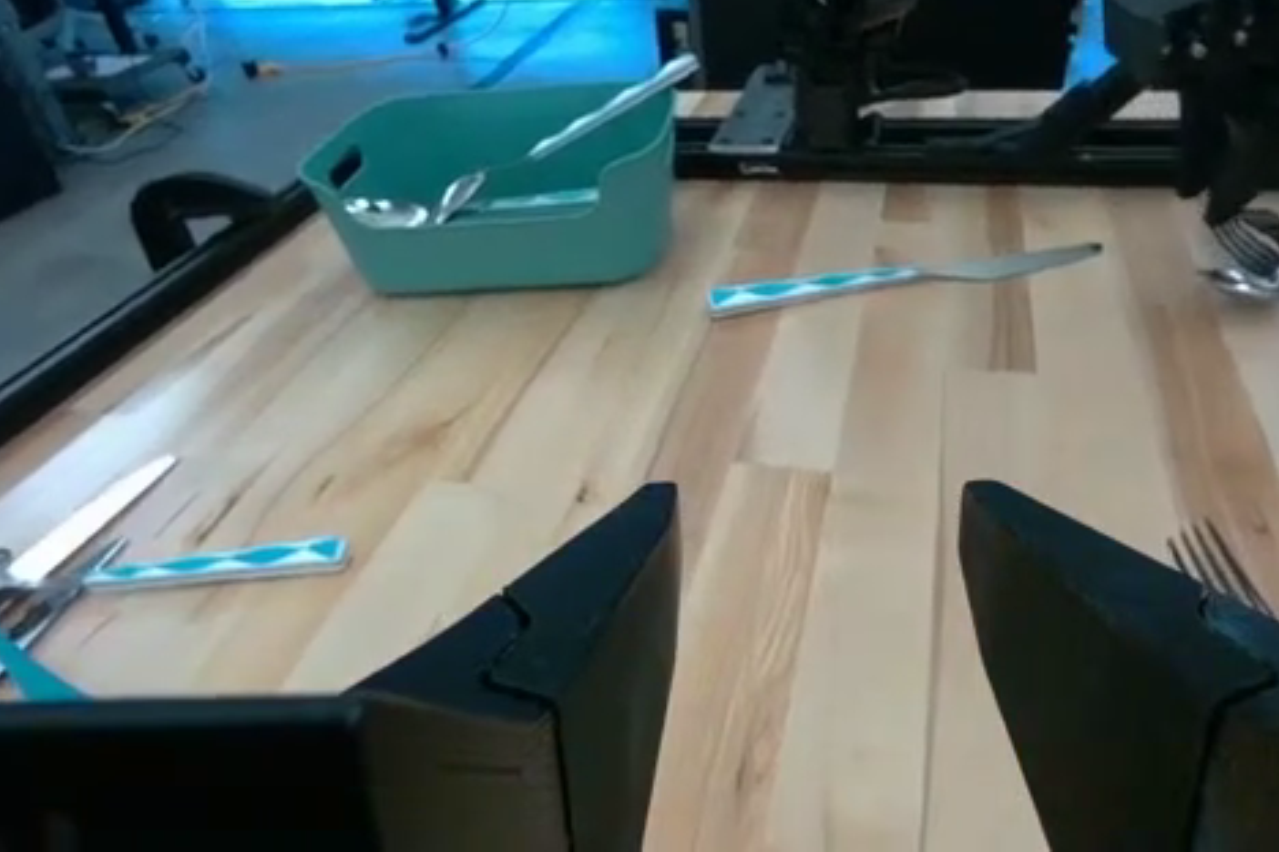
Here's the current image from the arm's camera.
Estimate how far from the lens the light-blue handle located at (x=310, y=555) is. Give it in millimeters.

Maybe 340 millimeters.

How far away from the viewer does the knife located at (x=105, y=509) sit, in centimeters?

Close to 38.0 centimeters.

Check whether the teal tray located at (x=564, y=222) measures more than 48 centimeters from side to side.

no

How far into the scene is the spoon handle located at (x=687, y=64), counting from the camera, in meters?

I'd say 0.547 meters.

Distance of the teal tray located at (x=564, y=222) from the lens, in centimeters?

It's about 47.8 centimeters away.

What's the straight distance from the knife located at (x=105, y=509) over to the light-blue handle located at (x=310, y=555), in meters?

Estimated: 0.117 meters.

